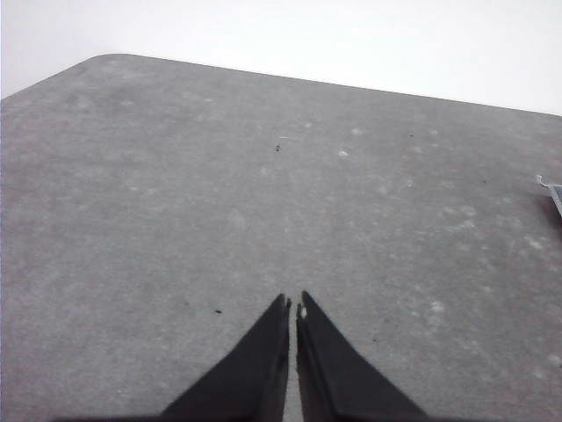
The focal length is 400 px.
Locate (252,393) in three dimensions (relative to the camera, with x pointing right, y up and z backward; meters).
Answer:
(-0.007, -0.034, -0.074)

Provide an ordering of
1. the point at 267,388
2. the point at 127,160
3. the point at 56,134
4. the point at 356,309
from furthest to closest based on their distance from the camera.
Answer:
1. the point at 56,134
2. the point at 127,160
3. the point at 356,309
4. the point at 267,388

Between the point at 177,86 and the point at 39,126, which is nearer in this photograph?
the point at 39,126

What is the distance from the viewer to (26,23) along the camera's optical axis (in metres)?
0.681

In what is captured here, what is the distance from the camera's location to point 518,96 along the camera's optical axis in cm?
68.8

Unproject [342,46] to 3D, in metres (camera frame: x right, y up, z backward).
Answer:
(0.083, 0.273, -0.667)

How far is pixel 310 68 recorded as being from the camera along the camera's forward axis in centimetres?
69.1

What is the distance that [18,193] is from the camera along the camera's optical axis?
33.6 centimetres

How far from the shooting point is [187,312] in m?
0.255

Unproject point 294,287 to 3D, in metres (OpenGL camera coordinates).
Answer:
(0.002, -0.055, -0.285)

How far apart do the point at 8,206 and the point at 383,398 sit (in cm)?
35.1

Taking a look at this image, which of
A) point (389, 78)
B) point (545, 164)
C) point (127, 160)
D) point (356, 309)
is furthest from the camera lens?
point (389, 78)

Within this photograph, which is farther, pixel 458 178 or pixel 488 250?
pixel 458 178

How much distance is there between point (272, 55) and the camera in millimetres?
685

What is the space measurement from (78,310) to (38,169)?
0.190 meters

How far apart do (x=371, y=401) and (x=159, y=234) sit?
27.1 centimetres

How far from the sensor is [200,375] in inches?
8.67

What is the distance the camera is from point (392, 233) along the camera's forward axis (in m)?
0.352

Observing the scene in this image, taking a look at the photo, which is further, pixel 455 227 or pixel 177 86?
pixel 177 86

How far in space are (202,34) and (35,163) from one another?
1.304 ft

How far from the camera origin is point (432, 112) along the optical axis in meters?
0.637

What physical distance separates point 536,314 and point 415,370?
0.383 ft

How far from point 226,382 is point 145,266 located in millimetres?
225
